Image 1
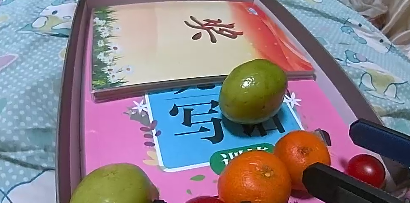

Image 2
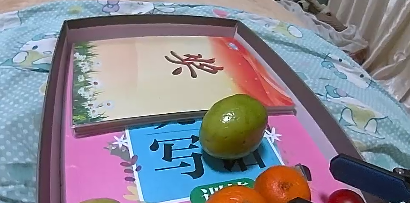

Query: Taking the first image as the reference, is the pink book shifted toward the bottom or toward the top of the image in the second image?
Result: toward the bottom
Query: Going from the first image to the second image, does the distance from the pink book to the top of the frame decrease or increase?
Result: increase
